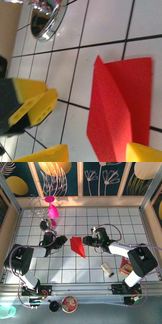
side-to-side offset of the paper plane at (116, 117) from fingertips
right 26 mm
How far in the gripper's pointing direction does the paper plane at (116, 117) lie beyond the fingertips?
86 mm
